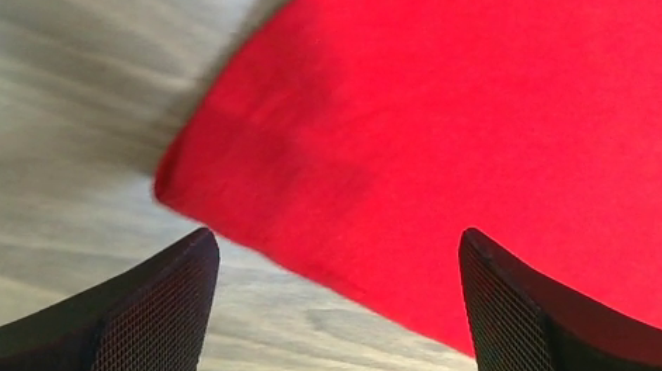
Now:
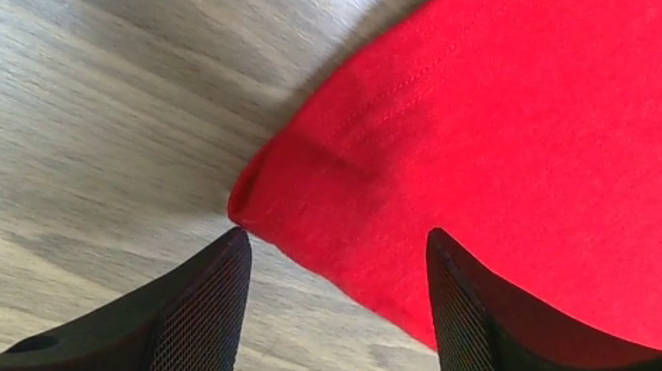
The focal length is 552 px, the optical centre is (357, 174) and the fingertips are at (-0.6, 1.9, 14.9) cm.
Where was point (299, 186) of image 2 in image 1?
[216, 166]
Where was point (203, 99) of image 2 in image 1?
[113, 96]
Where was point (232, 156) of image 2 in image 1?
[148, 146]
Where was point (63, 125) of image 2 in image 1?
out of view
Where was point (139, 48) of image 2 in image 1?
[46, 55]
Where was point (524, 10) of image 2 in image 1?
out of view
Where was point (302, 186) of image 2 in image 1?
[220, 165]
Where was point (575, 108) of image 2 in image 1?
[452, 69]
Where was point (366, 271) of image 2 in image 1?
[291, 240]
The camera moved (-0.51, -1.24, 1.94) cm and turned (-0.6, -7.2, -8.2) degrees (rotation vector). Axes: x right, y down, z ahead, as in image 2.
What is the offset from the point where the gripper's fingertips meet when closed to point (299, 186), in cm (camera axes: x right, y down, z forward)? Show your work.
Match in image 1: (216, 166)
Lens distortion: small
Corrected for the turn = (216, 166) rotated by (0.6, 7.2, 8.2) degrees = (291, 146)
Parallax in y = 146 - 186 = -40 px
Pixels from centre = 146 - 174 = -28 px
Depth = (focal length * move down - pixels from centre * move ahead) / parallax = (552 * (-1.24) - (-28) * 1.94) / (-40) = (-684.48 - (-54.32)) / (-40) = -630.16 / (-40) = 15.8 cm
Right of the camera = (x - centre x) * depth / focal length = (299 - 357) * 15.8 / 552 = -1.7 cm
Down from the camera = (y - centre y) * depth / focal length = (186 - 174) * 15.8 / 552 = 0.3 cm
From the fingertips = (right, down, depth) - fingertips = (-1.7, 0.3, 15.8) - (-0.6, 1.9, 14.9) = (-1.1, -1.6, 0.9) cm
Would the fingertips close on that exact spot? no
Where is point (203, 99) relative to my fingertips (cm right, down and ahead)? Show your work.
Match in image 1: (113, 96)
Lens distortion: small
Corrected for the turn = (113, 96) rotated by (0.6, 7.2, 8.2) degrees = (205, 66)
Parallax in y = 66 - 99 = -33 px
Pixels from centre = 66 - 174 = -108 px
Depth = (focal length * move down - pixels from centre * move ahead) / parallax = (552 * (-1.24) - (-108) * 1.94) / (-33) = (-684.48 - (-209.52)) / (-33) = -474.96 / (-33) = 14.4 cm
Right of the camera = (x - centre x) * depth / focal length = (203 - 357) * 14.4 / 552 = -4.0 cm
Down from the camera = (y - centre y) * depth / focal length = (99 - 174) * 14.4 / 552 = -2.0 cm
From the fingertips = (right, down, depth) - fingertips = (-4.0, -2.0, 14.4) - (-0.6, 1.9, 14.9) = (-3.4, -3.9, -0.5) cm
Would the fingertips close on that exact spot? no
